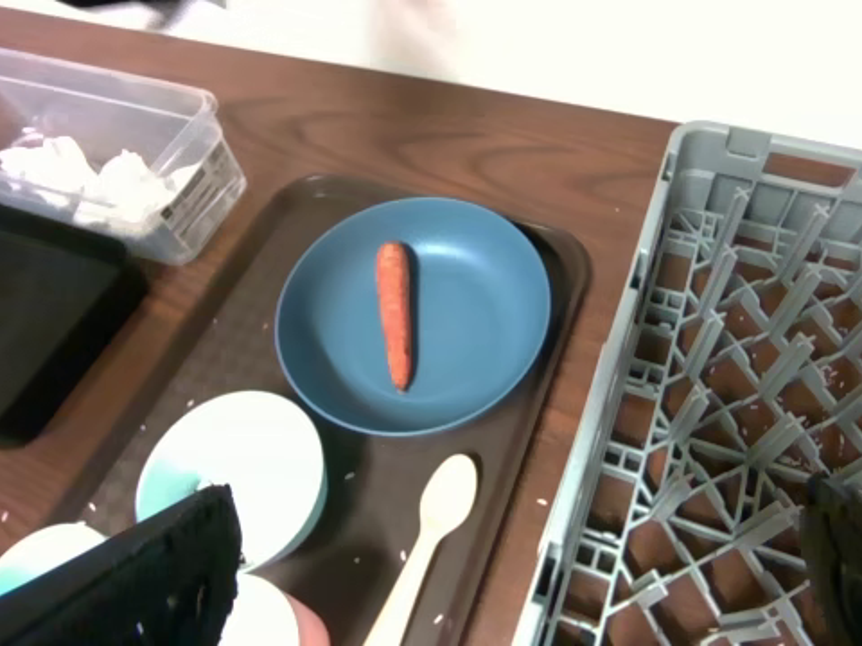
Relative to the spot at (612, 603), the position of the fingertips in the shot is higher.
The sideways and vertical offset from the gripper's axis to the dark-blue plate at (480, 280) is 0.026 metres to the left and 0.101 metres down.
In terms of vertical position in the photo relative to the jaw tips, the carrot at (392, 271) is further up.
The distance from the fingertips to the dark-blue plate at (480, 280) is 0.399 metres.
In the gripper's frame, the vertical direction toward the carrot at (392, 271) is down.
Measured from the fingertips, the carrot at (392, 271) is 0.395 metres away.
